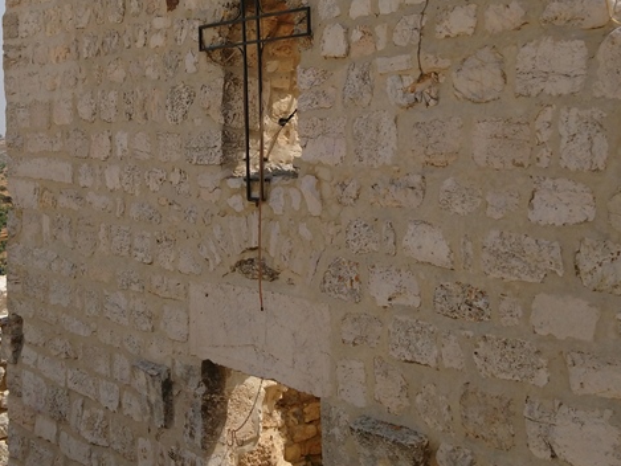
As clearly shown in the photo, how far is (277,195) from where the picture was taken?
4.48 metres

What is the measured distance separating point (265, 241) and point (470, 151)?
1300 mm

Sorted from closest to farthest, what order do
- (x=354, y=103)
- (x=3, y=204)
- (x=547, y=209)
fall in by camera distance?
(x=547, y=209)
(x=354, y=103)
(x=3, y=204)

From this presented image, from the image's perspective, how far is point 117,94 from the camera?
5459 mm

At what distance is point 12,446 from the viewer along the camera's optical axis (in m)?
6.66

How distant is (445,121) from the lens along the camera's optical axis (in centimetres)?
371

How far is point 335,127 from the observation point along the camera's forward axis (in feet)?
13.6

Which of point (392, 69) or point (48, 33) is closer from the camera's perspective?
point (392, 69)

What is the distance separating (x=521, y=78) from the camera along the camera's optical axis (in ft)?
11.3

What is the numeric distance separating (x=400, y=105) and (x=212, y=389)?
6.52ft

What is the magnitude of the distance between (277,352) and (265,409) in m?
1.26

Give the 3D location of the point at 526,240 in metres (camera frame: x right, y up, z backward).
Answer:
(0.78, -0.02, -3.47)

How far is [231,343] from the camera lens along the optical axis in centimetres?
480

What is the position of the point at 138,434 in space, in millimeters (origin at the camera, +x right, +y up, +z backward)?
(-998, -1158, -5394)

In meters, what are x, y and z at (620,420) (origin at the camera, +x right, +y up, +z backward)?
(1.03, -0.62, -3.26)

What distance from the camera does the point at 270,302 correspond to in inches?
180

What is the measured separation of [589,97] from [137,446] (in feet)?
11.1

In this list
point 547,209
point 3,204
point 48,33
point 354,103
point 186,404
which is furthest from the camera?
point 3,204

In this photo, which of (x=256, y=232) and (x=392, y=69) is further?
(x=256, y=232)

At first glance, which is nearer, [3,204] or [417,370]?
[417,370]

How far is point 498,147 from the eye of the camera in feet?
11.6

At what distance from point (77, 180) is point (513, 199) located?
3272 mm

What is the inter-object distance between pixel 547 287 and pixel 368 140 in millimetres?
1026
